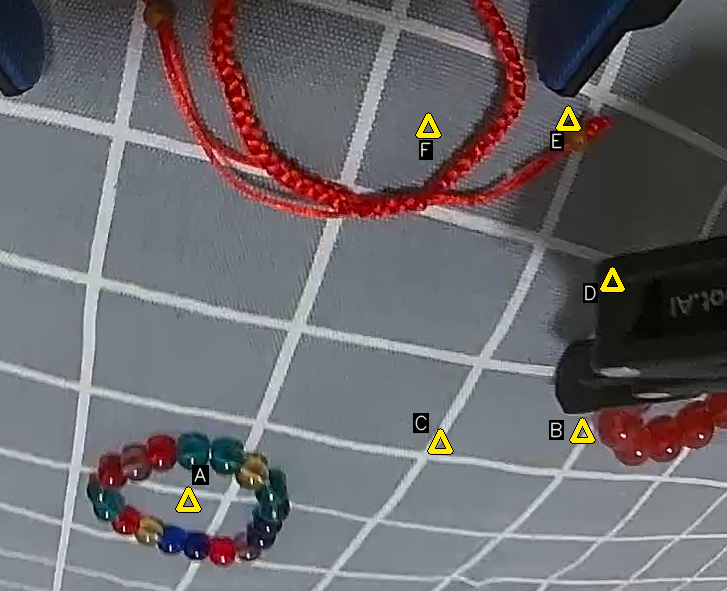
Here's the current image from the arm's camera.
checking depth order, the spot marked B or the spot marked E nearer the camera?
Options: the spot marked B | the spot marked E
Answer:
the spot marked E
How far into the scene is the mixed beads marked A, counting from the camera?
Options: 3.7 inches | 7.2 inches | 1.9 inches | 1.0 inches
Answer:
7.2 inches
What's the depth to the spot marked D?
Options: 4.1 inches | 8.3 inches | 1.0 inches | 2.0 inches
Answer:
4.1 inches
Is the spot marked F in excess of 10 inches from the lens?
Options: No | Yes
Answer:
No
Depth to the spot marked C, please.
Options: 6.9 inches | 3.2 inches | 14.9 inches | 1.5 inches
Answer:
6.9 inches
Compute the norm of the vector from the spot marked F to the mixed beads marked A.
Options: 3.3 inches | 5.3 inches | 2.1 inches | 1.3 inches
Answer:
5.3 inches
